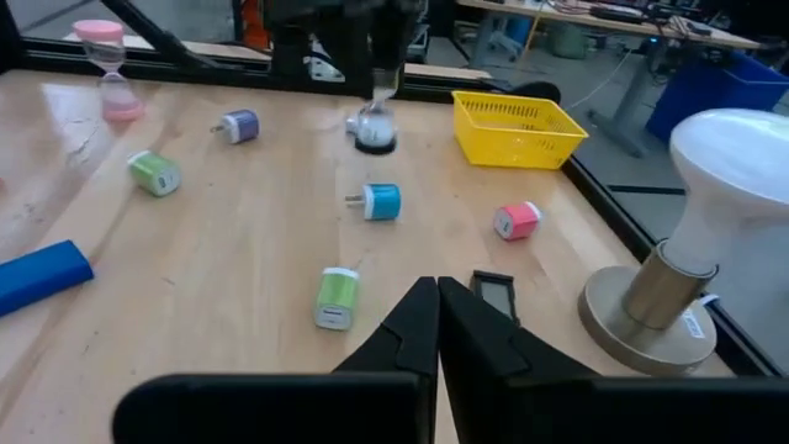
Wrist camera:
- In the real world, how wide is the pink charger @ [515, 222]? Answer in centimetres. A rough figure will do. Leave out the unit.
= 5
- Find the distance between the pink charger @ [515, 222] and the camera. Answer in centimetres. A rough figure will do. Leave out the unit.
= 38
